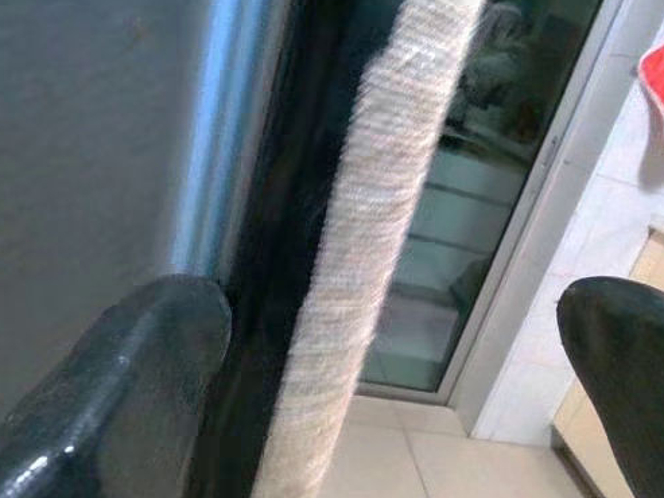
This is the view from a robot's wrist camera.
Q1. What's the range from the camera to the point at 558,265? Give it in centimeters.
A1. Around 119.3 centimeters.

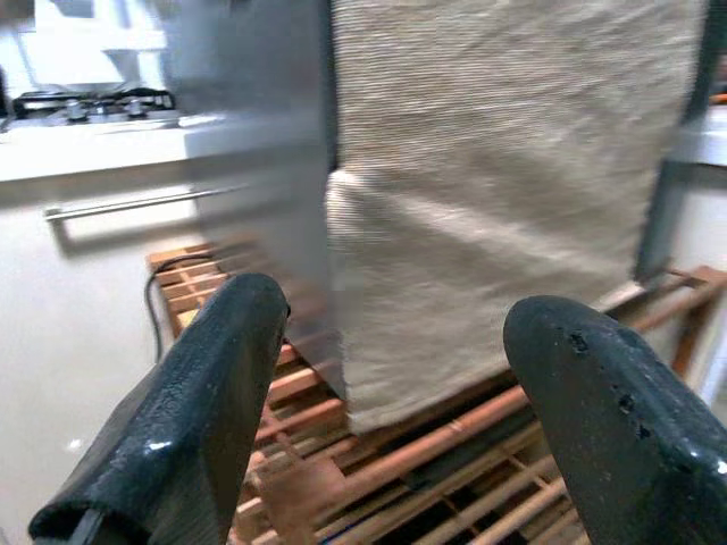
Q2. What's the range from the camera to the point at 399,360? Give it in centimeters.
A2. Around 29.6 centimeters.

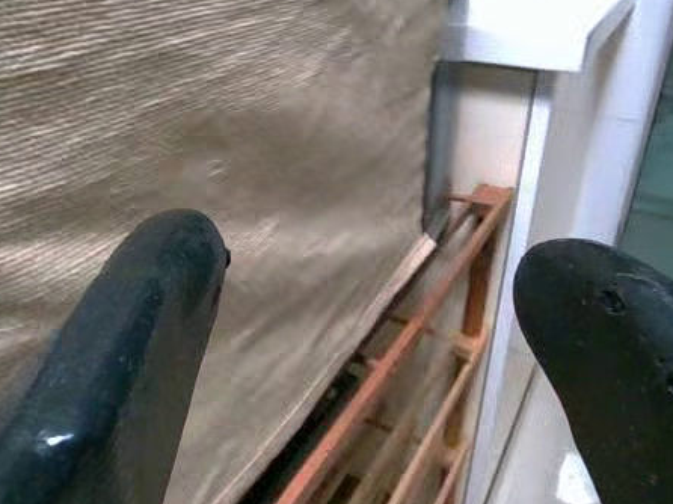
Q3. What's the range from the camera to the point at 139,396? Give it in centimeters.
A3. Around 6.5 centimeters.

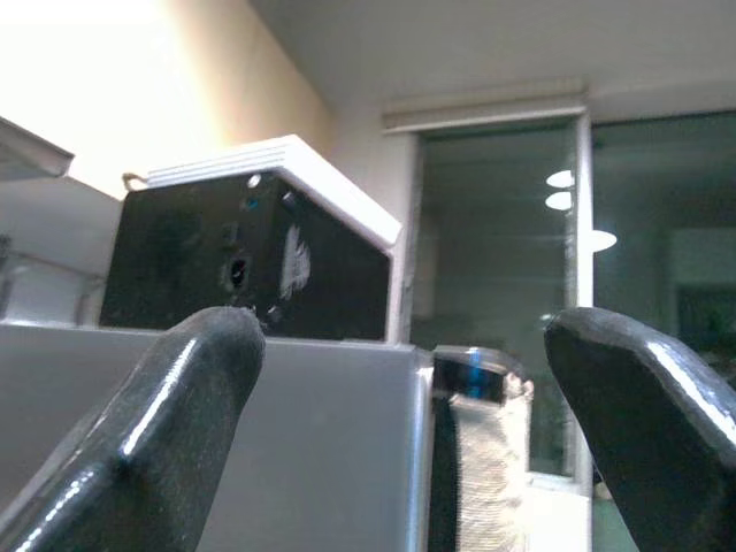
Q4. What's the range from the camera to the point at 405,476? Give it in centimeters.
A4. Around 25.6 centimeters.

